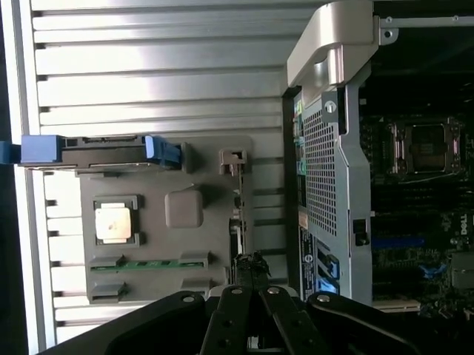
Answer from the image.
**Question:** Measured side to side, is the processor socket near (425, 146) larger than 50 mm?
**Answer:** yes

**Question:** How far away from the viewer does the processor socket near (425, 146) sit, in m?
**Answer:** 0.363 m

